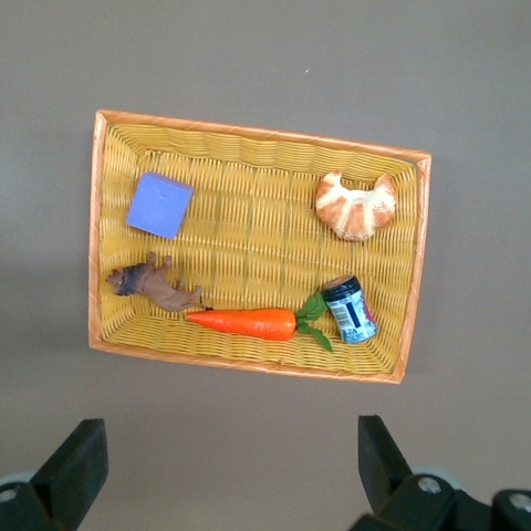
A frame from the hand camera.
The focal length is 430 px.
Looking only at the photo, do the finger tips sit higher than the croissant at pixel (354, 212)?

No.

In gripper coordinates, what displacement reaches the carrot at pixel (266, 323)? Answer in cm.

Right 1.9 centimeters / down 5.8 centimeters / forward 38.4 centimeters.

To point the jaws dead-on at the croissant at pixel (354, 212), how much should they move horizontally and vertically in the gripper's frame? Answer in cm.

Right 12.6 centimeters / up 8.4 centimeters.

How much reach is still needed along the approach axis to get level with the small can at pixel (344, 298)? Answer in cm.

Around 37.0 centimeters.

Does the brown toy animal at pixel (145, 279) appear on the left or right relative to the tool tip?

Left.

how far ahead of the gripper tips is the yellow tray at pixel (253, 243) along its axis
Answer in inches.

Around 16.2 inches.

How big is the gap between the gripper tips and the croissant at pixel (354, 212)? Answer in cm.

Around 39.7 centimeters.

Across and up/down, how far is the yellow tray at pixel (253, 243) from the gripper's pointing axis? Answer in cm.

Right 0.3 centimeters / up 4.3 centimeters.

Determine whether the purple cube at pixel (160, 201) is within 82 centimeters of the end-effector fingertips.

Yes.

